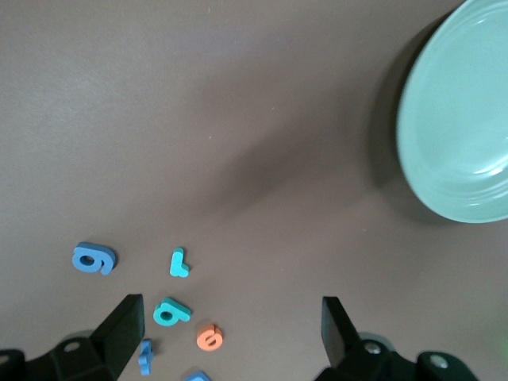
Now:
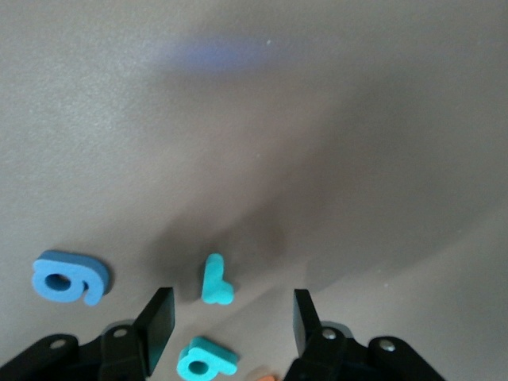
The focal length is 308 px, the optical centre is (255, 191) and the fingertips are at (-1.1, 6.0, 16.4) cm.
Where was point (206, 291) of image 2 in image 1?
[172, 269]
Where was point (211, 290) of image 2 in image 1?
[175, 269]
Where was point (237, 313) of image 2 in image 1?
[192, 283]
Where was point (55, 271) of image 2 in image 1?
[86, 254]
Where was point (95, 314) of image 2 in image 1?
[106, 280]
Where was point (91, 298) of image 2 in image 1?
[105, 270]
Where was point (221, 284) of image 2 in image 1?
[181, 265]
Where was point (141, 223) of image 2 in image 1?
[138, 221]
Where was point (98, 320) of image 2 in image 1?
[107, 284]
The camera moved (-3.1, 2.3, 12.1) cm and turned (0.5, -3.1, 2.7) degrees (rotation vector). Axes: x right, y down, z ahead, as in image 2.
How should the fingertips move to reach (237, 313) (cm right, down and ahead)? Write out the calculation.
In image 1: (192, 283)
Lens distortion: small
Corrected for the turn = (192, 283) rotated by (-0.5, 3.1, -2.7) degrees = (213, 288)
Disparity in y = 288 - 313 = -25 px
Pixels from centre = 288 - 191 = 97 px
Depth = (focal length * move down - pixels from centre * move ahead) / disparity = (308 * 2.3 - 97 * 12.1) / (-25) = (708.4 - 1173.7) / (-25) = -465.3 / (-25) = 18.6 cm
Right of the camera = (x - centre x) * depth / focal length = (237 - 255) * 18.6 / 308 = -1.1 cm
Down from the camera = (y - centre y) * depth / focal length = (313 - 191) * 18.6 / 308 = 7.4 cm
Offset = (right, down, depth) - fingertips = (-1.1, 7.4, 18.6) - (-1.1, 6.0, 16.4) = (0.0, 1.4, 2.2) cm
Is that point where the fingertips would close? no
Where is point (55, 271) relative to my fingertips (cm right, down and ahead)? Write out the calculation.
In image 1: (86, 254)
Lens distortion: small
Corrected for the turn = (86, 254) rotated by (-0.5, 3.1, -2.7) degrees = (110, 262)
Disparity in x = 110 - 55 = 55 px
Pixels from centre = 110 - 255 = -145 px
Depth = (focal length * move right - pixels from centre * move ahead) / disparity = (308 * (-3.1) - (-145) * 12.1) / 55 = (-954.8 - (-1754.5)) / 55 = 799.7 / 55 = 14.5 cm
Right of the camera = (x - centre x) * depth / focal length = (55 - 255) * 14.5 / 308 = -9.4 cm
Down from the camera = (y - centre y) * depth / focal length = (271 - 191) * 14.5 / 308 = 3.8 cm
Offset = (right, down, depth) - fingertips = (-9.4, 3.8, 14.5) - (-1.1, 6.0, 16.4) = (-8.3, -2.2, -1.9) cm
Is that point where the fingertips would close? no
